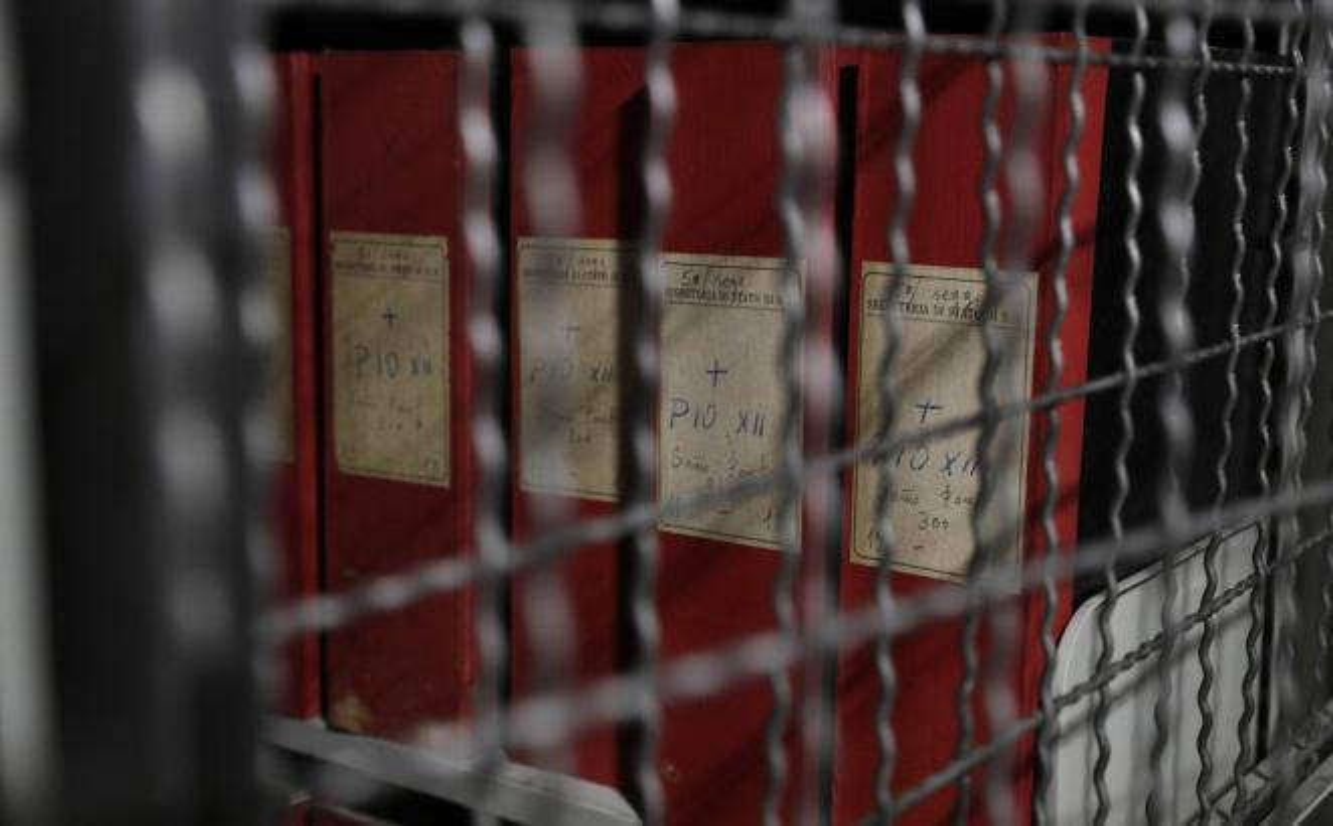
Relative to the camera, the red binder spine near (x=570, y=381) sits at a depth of 1079 mm.
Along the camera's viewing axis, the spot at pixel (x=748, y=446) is 1036 mm out.
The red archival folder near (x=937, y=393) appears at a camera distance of 991 mm.
